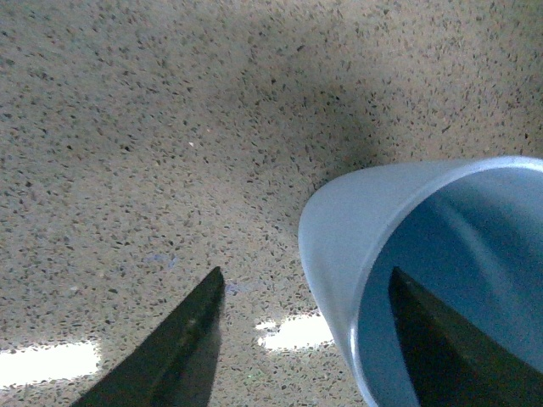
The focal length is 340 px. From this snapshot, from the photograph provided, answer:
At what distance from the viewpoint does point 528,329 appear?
11.2cm

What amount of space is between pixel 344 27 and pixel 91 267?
17.5 cm

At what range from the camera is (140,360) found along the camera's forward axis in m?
0.064

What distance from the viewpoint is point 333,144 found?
17.7cm

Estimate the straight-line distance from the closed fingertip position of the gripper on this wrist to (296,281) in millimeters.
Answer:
82

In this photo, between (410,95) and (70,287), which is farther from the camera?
(410,95)

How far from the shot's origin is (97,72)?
15.5 centimetres

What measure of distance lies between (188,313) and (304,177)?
11.2 centimetres

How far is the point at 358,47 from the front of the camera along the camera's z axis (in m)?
0.176

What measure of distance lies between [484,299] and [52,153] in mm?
194

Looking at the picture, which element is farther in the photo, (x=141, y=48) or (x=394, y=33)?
(x=394, y=33)

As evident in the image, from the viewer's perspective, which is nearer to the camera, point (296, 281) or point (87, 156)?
point (87, 156)

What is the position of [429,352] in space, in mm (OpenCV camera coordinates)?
(37, 33, 78)

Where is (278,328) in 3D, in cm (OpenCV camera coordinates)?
(0.4, 6.5, 18.2)

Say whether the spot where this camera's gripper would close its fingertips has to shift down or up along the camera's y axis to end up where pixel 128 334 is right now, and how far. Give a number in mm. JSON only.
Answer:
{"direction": "down", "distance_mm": 42}

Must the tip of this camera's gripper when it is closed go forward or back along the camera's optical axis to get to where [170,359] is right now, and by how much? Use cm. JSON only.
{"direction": "back", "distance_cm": 3.8}

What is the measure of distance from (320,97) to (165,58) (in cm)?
7.8

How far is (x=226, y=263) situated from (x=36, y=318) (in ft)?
0.307

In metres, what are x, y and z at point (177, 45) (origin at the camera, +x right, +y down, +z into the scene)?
(-0.044, -0.078, 0.160)

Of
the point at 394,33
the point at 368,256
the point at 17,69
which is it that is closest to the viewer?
the point at 368,256

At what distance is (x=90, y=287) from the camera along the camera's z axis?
0.163m

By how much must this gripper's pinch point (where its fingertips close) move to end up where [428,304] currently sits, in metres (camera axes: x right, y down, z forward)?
(0.029, 0.002, -0.021)

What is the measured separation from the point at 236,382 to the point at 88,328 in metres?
0.081

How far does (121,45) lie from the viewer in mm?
156

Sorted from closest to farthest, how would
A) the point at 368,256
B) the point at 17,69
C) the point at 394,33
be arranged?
the point at 368,256 → the point at 17,69 → the point at 394,33

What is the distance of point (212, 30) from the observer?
0.533ft

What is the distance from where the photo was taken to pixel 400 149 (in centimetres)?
18.3
